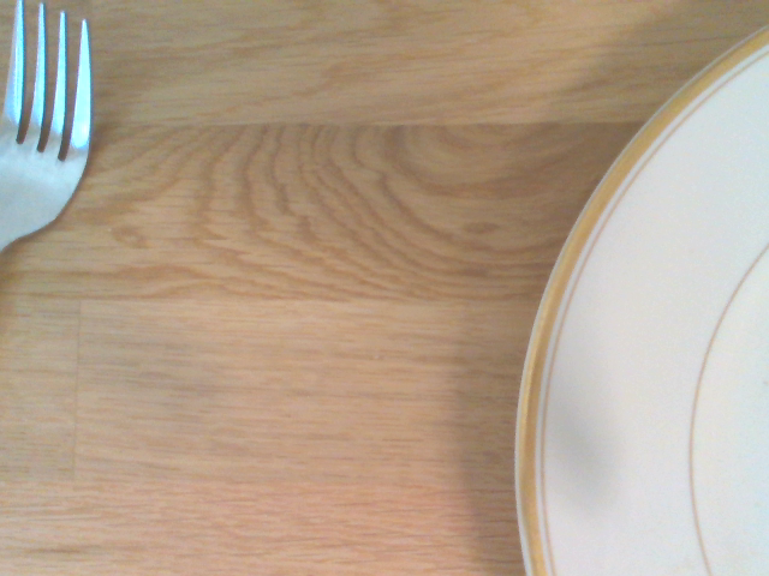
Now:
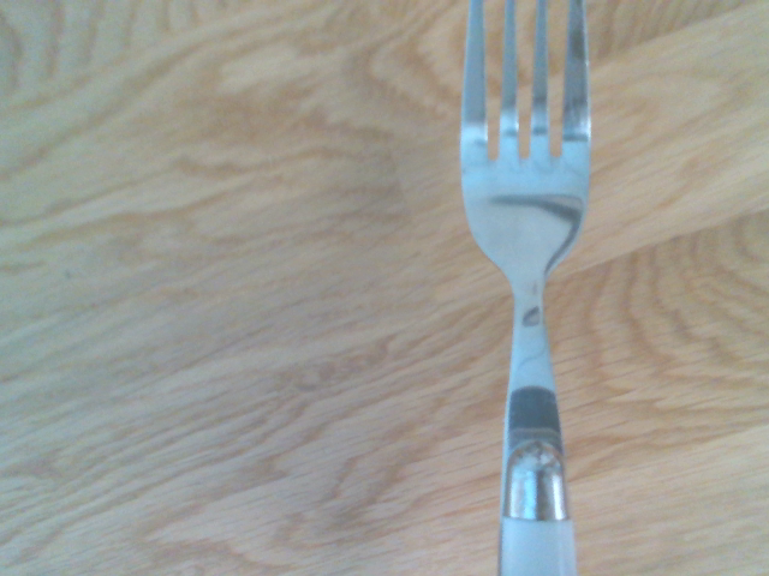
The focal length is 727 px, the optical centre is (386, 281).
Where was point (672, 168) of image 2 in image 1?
[320, 65]
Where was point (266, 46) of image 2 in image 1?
out of view
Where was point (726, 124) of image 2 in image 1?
[376, 43]
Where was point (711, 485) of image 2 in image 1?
[260, 332]
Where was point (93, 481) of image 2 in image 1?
out of view
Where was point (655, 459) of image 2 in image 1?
[223, 298]
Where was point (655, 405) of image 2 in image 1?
[238, 255]
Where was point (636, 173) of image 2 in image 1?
[290, 59]
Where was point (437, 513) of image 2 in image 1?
[29, 291]
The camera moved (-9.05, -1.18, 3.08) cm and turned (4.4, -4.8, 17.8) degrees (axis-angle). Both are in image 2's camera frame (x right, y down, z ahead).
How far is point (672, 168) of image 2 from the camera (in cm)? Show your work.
In image 1: (320, 65)
Lens distortion: small
Corrected for the turn = (320, 65) rotated by (-4.4, 4.8, -17.8) degrees = (328, 145)
Disparity in x = 328 − 672 = -344 px
Pixels from centre = 328 − 386 = -58 px
Depth = (focal length × move right − pixels from centre × move ahead) / disparity = (727 × (-9.05) − (-58) × 3.08) / (-344) = (-6579.35 − (-178.64)) / (-344) = -6400.71 / (-344) = 18.6 cm
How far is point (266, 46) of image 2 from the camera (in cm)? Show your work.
In image 1: out of view, so can't triangulate
Estimated depth ≈ 20.7 cm
